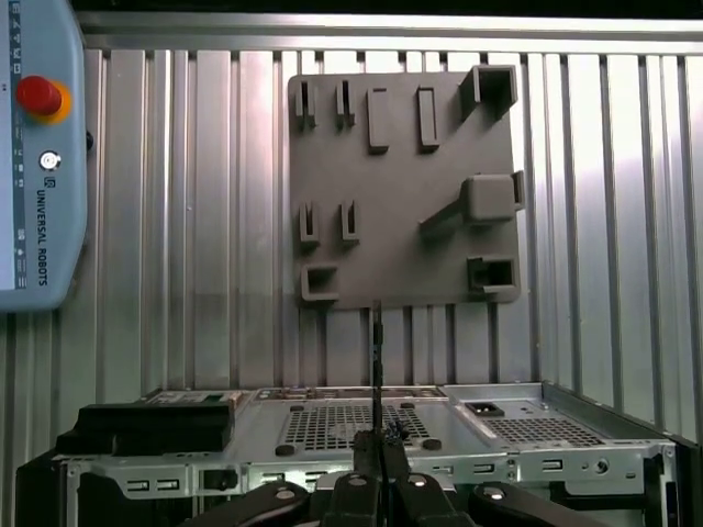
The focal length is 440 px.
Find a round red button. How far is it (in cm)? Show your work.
Location: (37, 96)
Edge pixels: (38, 76), (38, 114)
Span in pixels = 114 − 76 = 38 px
Physical span ≈ 2.9 cm
Depth = focal length × physical span / span in pixels = 440 × 2.9 / 38 = 33.6 cm
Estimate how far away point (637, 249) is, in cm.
41.2
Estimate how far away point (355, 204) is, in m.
0.376
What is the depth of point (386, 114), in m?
0.391
